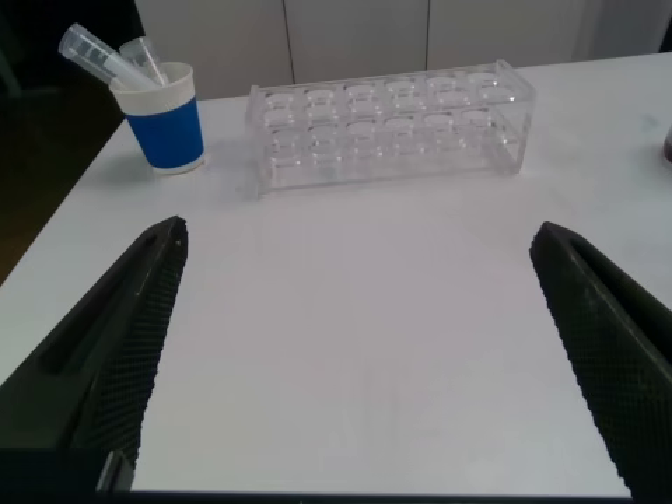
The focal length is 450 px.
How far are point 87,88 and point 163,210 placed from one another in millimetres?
3092

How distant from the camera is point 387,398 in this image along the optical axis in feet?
0.830

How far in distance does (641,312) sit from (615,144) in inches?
16.59

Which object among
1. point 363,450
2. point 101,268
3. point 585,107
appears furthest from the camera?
point 585,107

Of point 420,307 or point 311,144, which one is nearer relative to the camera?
point 420,307

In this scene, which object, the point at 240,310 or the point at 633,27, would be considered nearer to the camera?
the point at 240,310

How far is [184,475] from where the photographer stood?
22.8cm

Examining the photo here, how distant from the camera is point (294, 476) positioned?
0.734 ft

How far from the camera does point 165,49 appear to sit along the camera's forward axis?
1.082 metres

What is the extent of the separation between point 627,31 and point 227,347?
1403 mm

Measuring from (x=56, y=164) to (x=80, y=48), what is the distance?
215.5 cm

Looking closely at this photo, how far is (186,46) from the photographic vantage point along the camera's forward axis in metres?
1.113

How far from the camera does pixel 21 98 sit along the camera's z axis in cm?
288.1

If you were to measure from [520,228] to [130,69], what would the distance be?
0.360 metres

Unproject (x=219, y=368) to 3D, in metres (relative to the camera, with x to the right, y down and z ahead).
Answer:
(-0.072, 0.072, 0.276)

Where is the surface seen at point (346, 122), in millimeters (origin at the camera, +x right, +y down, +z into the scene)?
(9, -109, 383)

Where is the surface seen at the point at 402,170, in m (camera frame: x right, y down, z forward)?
(0.060, -0.075, 0.416)

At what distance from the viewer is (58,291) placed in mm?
338

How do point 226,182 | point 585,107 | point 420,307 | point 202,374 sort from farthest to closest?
1. point 585,107
2. point 226,182
3. point 420,307
4. point 202,374

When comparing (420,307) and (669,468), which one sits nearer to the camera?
(669,468)

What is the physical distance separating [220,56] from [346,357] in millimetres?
1126

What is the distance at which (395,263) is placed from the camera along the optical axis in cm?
33.5

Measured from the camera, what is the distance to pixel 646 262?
32.0cm
